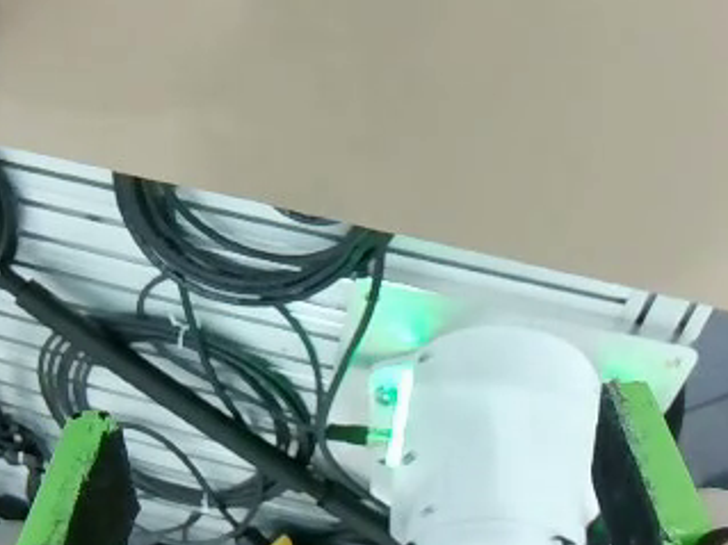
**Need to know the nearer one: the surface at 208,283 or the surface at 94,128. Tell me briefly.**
The surface at 94,128 is nearer.

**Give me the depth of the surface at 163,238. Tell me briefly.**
It's roughly 53.9 centimetres from the lens.

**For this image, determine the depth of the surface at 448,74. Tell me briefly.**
29.2 centimetres or so.

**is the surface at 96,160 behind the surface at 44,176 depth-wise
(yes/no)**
no

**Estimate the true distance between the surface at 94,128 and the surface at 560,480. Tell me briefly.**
~32.8 centimetres

